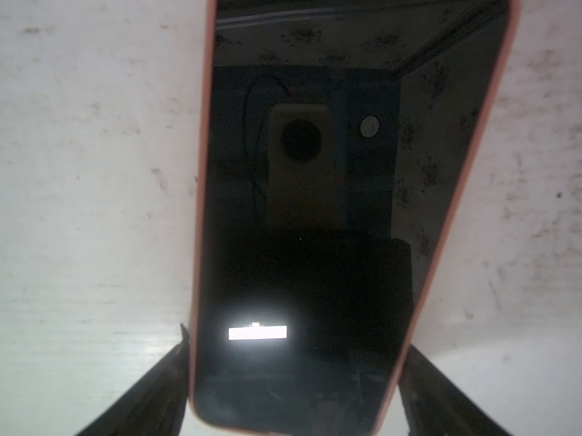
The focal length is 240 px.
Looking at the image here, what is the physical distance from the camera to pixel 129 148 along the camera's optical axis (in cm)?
7.8

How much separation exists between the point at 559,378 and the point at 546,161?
0.283 ft

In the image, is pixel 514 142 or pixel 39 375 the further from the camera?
pixel 39 375

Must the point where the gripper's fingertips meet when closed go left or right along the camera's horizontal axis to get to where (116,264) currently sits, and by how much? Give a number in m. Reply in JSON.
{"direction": "left", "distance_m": 0.064}

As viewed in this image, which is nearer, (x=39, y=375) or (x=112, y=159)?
(x=112, y=159)

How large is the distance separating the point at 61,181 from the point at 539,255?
0.548 feet

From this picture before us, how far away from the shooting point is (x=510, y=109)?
2.96 inches

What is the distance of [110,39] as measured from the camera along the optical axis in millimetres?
70

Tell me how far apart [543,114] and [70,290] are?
17.1cm

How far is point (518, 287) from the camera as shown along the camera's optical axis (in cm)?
9.1

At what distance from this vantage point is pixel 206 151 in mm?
73

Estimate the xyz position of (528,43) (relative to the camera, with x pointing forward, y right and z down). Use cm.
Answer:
(7.1, 6.8, -4.7)

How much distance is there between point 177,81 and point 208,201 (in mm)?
35

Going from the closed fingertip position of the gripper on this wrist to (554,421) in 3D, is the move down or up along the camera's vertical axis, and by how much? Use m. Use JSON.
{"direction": "down", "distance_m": 0.033}

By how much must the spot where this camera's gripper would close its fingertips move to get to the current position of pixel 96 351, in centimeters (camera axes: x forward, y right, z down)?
(0.4, -7.9, 0.1)

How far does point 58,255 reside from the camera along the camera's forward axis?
0.09 m

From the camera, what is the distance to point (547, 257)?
0.09 meters

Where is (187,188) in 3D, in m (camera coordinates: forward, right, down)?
(0.082, -0.035, -0.009)

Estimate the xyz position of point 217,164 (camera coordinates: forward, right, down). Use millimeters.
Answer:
(74, -22, -15)

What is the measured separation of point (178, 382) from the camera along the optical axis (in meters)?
0.09

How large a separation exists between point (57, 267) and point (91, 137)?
0.05m

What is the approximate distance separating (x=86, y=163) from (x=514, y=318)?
162mm

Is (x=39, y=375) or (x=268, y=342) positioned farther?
(x=39, y=375)

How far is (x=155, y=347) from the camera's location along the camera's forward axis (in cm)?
9.9

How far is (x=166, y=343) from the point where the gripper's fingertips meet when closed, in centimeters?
5.0
